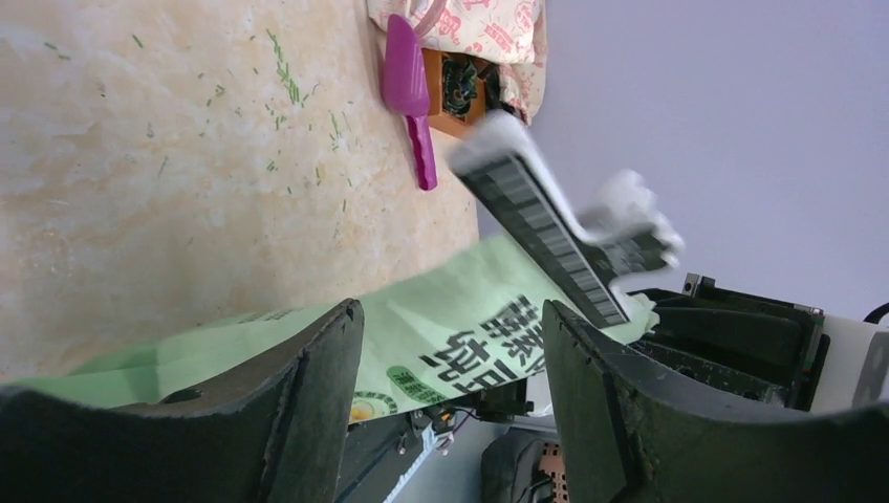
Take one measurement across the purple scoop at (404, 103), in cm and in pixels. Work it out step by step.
True span ≈ 5.1 cm
Opposite edges: (388, 106), (428, 99)
Span in the image = sqrt((428 - 388)^2 + (106 - 99)^2) = 41 px
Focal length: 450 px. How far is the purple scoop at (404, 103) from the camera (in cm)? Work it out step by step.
Depth = focal length * true span / span in the image = 450 * 5.1 / 41 = 56.0 cm
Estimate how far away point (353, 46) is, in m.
0.522
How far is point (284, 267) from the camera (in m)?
0.421
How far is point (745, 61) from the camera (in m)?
0.713
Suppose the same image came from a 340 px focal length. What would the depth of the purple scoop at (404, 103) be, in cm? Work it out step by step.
Depth = focal length * true span / span in the image = 340 * 5.1 / 41 = 42.3 cm
